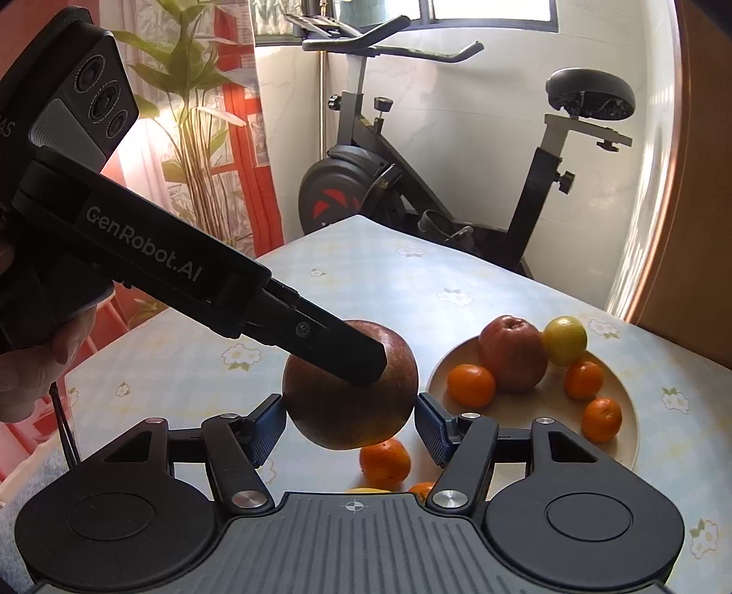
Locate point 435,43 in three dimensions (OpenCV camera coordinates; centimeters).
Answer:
(26.9, -88.7, 80.1)

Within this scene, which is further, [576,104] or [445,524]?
[576,104]

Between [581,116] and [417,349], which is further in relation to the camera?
[581,116]

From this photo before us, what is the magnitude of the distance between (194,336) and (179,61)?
2.058 ft

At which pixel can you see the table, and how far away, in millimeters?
[347,283], 456 millimeters

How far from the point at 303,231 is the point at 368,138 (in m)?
0.49

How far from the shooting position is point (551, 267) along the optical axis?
98.2 cm

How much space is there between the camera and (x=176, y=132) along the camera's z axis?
60.0 centimetres

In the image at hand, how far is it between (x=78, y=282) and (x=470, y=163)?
44.89 inches

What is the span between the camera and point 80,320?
0.11 m

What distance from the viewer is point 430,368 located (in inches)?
12.70

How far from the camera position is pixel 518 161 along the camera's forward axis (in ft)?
2.88

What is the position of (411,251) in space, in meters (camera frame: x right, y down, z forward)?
(0.095, -0.107, 0.520)

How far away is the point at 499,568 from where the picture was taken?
0.04 meters

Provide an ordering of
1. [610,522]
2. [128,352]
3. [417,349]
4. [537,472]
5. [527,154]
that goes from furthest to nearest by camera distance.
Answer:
[527,154]
[128,352]
[417,349]
[537,472]
[610,522]

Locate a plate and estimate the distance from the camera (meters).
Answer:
(627, 438), 0.200 meters

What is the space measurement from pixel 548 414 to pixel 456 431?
219 millimetres

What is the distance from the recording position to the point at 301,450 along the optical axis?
26.2 cm

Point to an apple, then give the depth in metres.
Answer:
(512, 354), 0.259 metres

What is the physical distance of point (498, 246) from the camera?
82.1 cm
